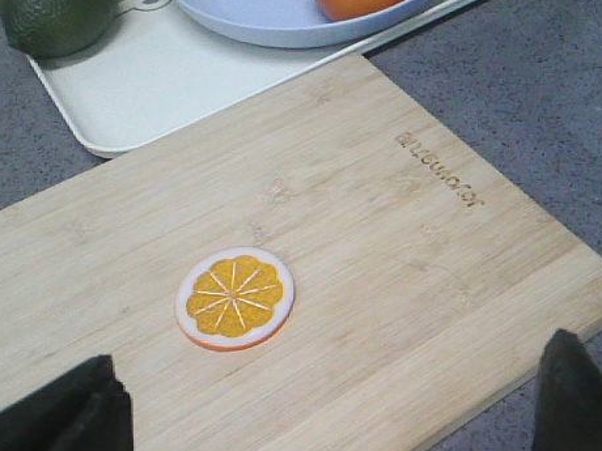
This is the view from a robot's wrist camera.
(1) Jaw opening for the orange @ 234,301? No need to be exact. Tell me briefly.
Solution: In reality, the orange @ 234,301 is 56 millimeters wide.
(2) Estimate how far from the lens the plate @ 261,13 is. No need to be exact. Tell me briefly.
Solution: The depth of the plate @ 261,13 is 480 millimeters.
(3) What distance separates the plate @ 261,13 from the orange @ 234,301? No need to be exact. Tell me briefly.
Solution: Going straight from the plate @ 261,13 to the orange @ 234,301 covers 270 millimeters.
